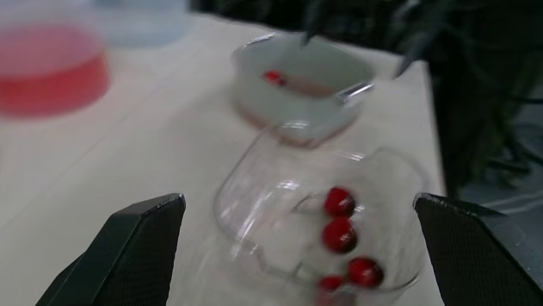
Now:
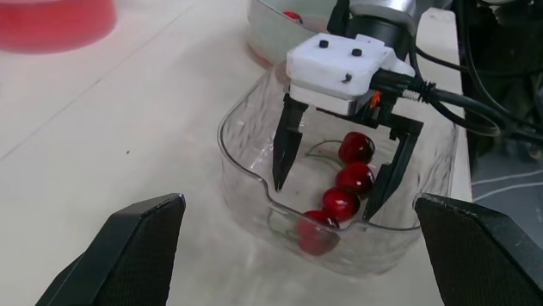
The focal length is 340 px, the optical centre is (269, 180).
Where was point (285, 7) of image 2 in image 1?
[269, 68]
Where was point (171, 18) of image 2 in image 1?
[163, 79]
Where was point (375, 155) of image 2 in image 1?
[358, 209]
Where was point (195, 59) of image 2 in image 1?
[187, 119]
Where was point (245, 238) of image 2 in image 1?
[240, 298]
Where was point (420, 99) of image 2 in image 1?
moved
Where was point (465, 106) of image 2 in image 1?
moved
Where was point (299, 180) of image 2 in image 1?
[288, 237]
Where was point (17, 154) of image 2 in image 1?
[19, 223]
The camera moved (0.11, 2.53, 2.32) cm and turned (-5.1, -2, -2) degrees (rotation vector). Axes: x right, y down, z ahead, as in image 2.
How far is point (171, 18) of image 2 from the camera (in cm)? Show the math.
In image 1: (163, 79)
Lens distortion: small
With the camera's turn undone = (163, 79) rotated by (5.1, 2, 2) degrees = (177, 43)
Shift in y = 43 - 18 = 25 px
Pixels from centre = 43 - 180 = -137 px
Depth = (focal length × move down - pixels from centre × move ahead) / shift = (340 × 2.53 - (-137) × 2.32) / 25 = (860.2 - (-317.84)) / 25 = 1178.04 / 25 = 47.1 cm
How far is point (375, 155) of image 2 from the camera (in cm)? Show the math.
In image 1: (358, 209)
Lens distortion: small
With the camera's turn undone = (358, 209) rotated by (5.1, 2, 2) degrees = (370, 182)
Shift in y = 182 - 155 = 27 px
Pixels from centre = 182 - 180 = 2 px
Depth = (focal length × move down - pixels from centre × move ahead) / shift = (340 × 2.53 - 2 × 2.32) / 27 = (860.2 - 4.64) / 27 = 855.56 / 27 = 31.7 cm
